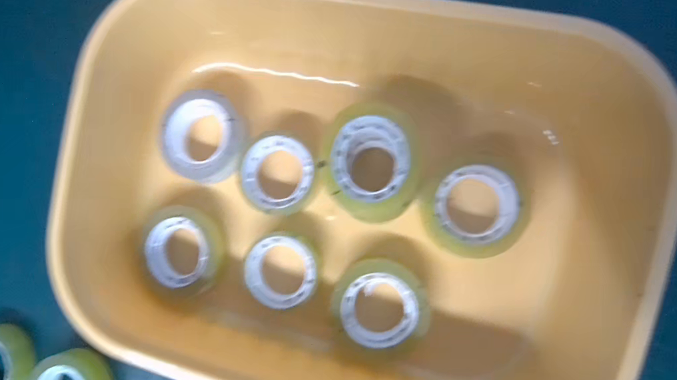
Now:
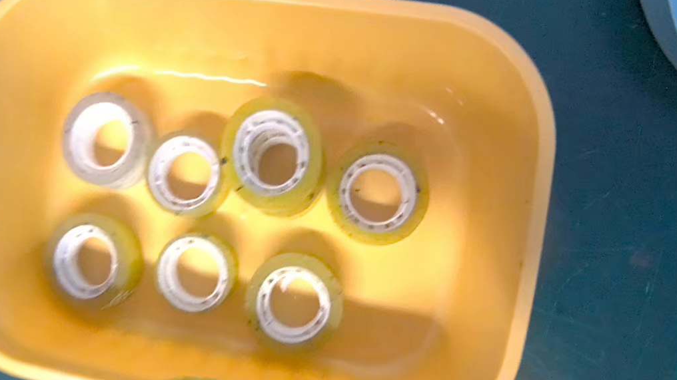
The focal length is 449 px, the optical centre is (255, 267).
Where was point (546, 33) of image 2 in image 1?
[674, 42]
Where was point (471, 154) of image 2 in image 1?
[580, 169]
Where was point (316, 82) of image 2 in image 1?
[415, 86]
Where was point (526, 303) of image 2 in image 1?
[641, 335]
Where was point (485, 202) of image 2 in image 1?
[593, 221]
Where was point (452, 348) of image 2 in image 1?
[543, 368]
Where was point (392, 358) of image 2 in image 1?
[476, 372]
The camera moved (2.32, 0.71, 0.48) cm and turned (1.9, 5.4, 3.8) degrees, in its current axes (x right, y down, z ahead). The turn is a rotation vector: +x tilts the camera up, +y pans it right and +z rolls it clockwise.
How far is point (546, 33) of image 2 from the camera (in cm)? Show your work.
Same point in image 1: (674, 42)
Lens distortion: small, but non-square pixels can throw off triangulation
Depth: about 23.0 cm
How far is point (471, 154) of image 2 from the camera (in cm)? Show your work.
Same point in image 1: (580, 169)
Lens distortion: small, but non-square pixels can throw off triangulation
Depth: about 22.2 cm
